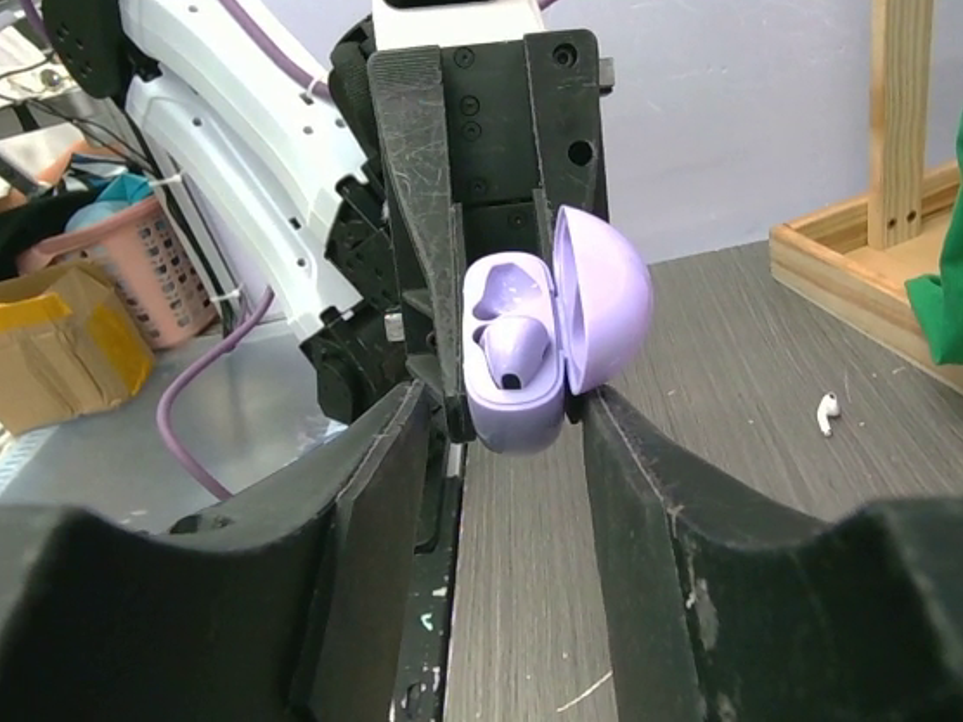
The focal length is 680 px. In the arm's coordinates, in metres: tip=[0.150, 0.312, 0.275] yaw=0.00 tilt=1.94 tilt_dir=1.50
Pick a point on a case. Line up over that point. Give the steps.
Case: pixel (517, 393)
Going straight down, the gripper lands at: (503, 395)
Error right in the image ~ 0.005 m
Error up in the image ~ -0.013 m
Image right, in the arm's axes = (cos(yaw), sin(yaw)) = (cos(0.00), sin(0.00)) = (1.000, 0.000)
Image up, in the arm's axes = (-sin(yaw), cos(yaw)) = (0.000, 1.000)
Move = error right * image right + error up * image up = 0.005 * (1.000, 0.000) + (-0.013) * (0.000, 1.000) = (0.005, -0.013) m
Target = tip + move = (0.150, 0.312) + (0.005, -0.013) = (0.155, 0.299) m
Distance to move = sqrt(0.005**2 + (-0.013)**2) = 0.014 m
Lined up before the move (within 0.02 m)? 0.014 < 0.02, so yes
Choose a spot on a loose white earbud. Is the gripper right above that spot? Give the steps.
Loose white earbud: pixel (825, 411)
Going straight down, the gripper lands at: (503, 395)
Error right in the image ~ 0.177 m
Error up in the image ~ 0.264 m (as if seen from straight overhead; perspective puts the point's pixel below the landing spot)
Image right, in the arm's axes = (cos(yaw), sin(yaw)) = (cos(0.00), sin(0.00)) = (1.000, 0.000)
Image up, in the arm's axes = (-sin(yaw), cos(yaw)) = (0.000, 1.000)
Move = error right * image right + error up * image up = 0.177 * (1.000, 0.000) + 0.264 * (0.000, 1.000) = (0.177, 0.264) m
Target = tip + move = (0.150, 0.312) + (0.177, 0.264) = (0.327, 0.576) m
Distance to move = sqrt(0.177**2 + 0.264**2) = 0.318 m
Lined up (within 0.02 m)? 0.318 >= 0.02, so no
